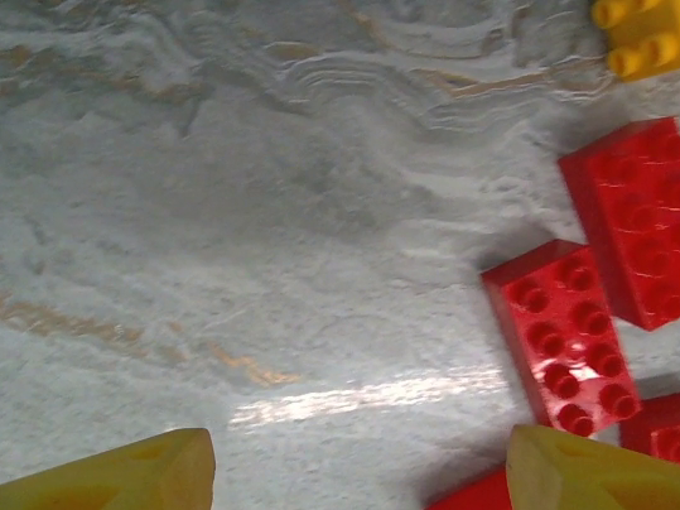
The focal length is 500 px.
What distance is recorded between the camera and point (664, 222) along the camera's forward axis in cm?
15.6

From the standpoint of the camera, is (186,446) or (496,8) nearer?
(186,446)

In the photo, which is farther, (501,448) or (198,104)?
(501,448)

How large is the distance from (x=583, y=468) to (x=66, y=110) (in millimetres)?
163

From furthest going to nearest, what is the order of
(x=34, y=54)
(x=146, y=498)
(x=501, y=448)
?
(x=501, y=448) → (x=34, y=54) → (x=146, y=498)

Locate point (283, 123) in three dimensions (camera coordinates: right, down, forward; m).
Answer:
(-0.018, -0.042, 0.159)

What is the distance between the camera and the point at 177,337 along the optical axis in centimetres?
16.7

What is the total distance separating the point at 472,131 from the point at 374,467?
0.125 metres

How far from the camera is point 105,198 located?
158 millimetres

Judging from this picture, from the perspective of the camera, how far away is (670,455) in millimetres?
167

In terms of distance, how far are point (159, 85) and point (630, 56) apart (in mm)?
146

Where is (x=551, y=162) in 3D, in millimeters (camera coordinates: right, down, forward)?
(73, -32, 169)

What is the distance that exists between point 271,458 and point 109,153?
11.7 cm

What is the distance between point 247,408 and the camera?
173mm

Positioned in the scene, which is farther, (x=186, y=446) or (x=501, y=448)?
(x=501, y=448)

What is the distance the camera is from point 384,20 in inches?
6.17

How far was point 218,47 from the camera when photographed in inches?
6.05

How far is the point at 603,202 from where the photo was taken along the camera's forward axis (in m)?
0.154

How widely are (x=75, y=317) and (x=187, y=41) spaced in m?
0.095

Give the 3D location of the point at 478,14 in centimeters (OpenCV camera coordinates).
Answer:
(4.5, -7.7, 15.9)

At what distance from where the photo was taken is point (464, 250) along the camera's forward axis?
17.1 cm

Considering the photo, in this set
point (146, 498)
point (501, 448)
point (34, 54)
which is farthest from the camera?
point (501, 448)

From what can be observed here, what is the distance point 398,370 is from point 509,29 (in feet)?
0.395
